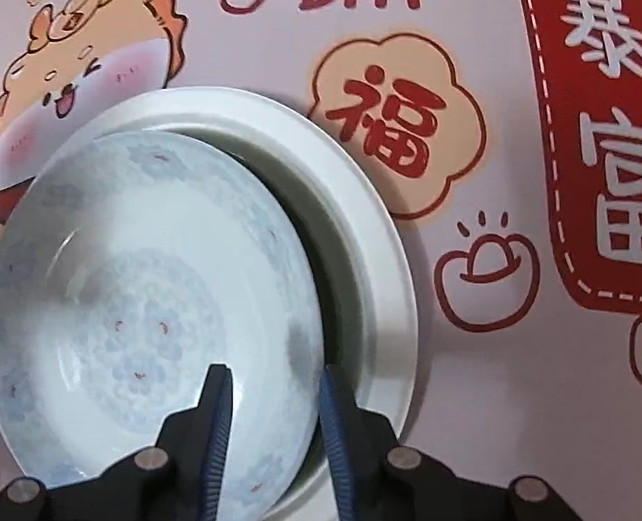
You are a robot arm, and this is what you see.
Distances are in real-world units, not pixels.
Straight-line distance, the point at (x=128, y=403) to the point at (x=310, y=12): 21.1 centimeters.
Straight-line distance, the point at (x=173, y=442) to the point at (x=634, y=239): 18.9 centimeters.
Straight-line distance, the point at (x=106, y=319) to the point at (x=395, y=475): 15.5 centimeters.
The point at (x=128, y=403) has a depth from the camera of 17.2 centimeters.
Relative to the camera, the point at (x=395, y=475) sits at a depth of 7.3 centimeters.
